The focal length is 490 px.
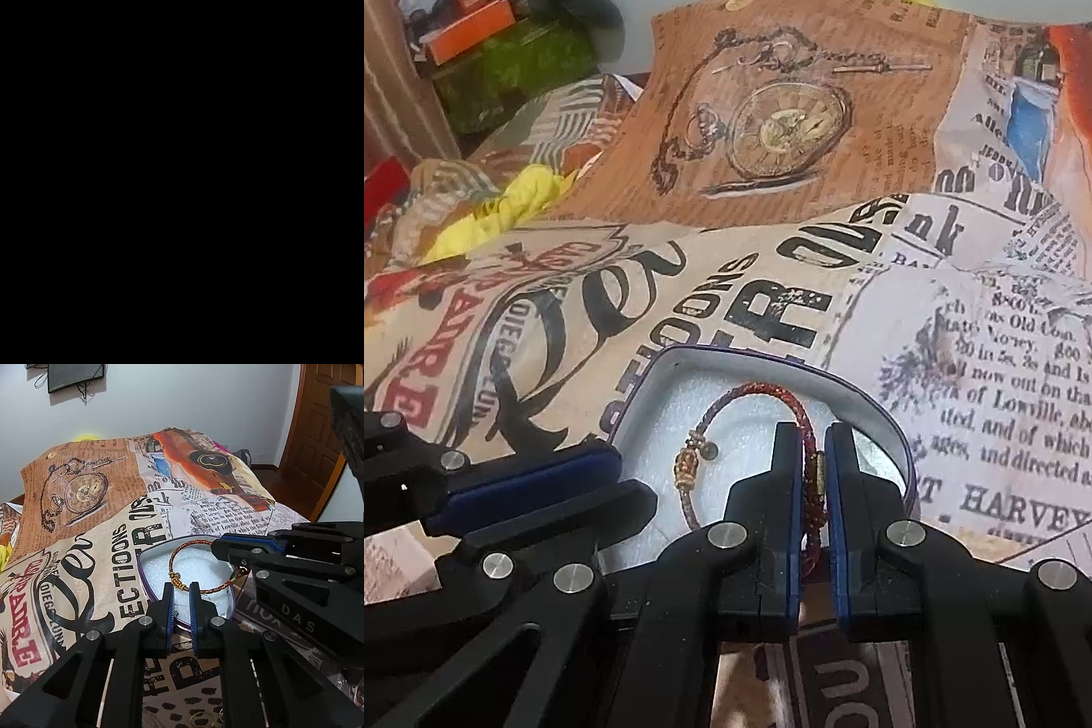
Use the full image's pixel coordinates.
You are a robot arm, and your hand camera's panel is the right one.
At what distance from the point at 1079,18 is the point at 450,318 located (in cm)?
137.9

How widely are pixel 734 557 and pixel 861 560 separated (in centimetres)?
2.1

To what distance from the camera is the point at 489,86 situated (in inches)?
48.07

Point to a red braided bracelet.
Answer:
(769, 389)

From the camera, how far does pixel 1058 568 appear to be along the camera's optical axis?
0.199 feet

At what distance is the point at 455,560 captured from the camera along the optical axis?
0.304 feet

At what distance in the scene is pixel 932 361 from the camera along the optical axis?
0.593ft

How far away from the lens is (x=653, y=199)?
0.46m

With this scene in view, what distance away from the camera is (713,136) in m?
0.46

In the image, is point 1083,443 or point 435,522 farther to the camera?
point 1083,443

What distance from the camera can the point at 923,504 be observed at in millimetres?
153

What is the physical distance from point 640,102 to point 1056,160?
1.596 ft

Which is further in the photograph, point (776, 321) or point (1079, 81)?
point (1079, 81)

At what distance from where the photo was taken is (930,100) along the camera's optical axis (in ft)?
1.20

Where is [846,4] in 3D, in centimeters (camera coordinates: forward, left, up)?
(49.5, -13.7, 46.5)

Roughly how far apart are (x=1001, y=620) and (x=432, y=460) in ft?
0.43

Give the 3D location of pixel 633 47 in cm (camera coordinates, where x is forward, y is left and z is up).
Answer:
(141.5, 36.7, 107.0)

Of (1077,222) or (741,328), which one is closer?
(741,328)
